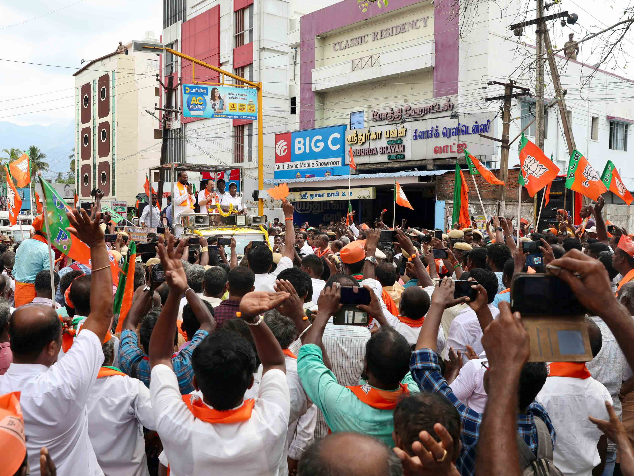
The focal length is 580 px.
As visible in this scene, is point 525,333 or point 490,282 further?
point 490,282

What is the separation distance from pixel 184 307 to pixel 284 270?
88 centimetres

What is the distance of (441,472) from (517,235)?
21.5 feet

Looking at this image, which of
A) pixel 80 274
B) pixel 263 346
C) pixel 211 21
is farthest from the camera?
pixel 211 21

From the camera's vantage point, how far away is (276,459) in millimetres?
2391

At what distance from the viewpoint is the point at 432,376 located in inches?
111

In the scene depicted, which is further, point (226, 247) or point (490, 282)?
point (226, 247)

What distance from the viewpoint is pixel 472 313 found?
4.40m

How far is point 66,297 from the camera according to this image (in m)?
4.98

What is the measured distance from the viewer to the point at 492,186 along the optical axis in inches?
847

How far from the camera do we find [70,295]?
13.3 ft

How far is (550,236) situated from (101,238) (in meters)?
8.69

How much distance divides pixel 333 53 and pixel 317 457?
96.0 ft

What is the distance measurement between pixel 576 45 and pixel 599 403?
446 cm

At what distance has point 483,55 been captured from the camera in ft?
74.8

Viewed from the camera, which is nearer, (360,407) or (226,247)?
(360,407)

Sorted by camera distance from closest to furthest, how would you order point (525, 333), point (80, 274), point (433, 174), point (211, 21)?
point (525, 333)
point (80, 274)
point (433, 174)
point (211, 21)

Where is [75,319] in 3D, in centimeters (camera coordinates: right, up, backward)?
(-169, -57, -397)

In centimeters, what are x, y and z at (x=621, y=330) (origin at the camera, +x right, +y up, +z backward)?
(89, -27, -175)

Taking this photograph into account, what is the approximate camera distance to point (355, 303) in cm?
318

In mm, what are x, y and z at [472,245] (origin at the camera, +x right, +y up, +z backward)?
(2330, -113, -8893)

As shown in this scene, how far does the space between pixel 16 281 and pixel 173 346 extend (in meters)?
4.81

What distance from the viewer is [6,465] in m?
1.53
